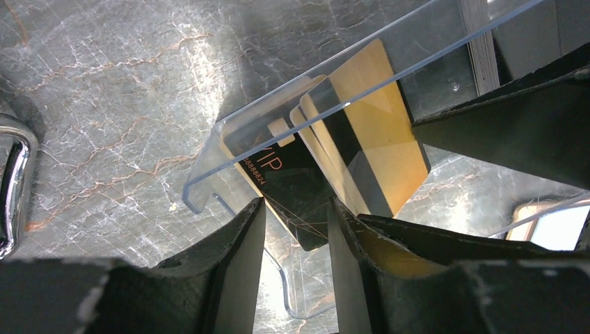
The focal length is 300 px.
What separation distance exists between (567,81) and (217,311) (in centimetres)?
11.8

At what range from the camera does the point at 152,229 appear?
0.193m

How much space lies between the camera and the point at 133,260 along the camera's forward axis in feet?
0.669

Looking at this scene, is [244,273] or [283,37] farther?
[283,37]

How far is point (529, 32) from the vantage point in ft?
0.505

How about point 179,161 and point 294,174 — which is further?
point 179,161

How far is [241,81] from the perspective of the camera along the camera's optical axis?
15.2cm

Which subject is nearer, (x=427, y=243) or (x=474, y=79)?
(x=427, y=243)

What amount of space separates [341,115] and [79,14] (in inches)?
4.89

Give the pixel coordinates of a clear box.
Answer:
(229,149)

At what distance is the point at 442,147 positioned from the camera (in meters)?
0.154

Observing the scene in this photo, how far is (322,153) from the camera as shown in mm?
141

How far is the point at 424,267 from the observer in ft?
0.220

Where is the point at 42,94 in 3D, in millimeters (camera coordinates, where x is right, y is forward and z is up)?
(-127, 146, 36)

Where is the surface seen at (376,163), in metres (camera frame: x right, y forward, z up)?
(0.039, 0.154, 0.003)

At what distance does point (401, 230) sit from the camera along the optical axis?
111 millimetres

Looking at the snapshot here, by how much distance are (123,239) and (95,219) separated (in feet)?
0.068

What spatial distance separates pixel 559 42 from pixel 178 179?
22.1 centimetres
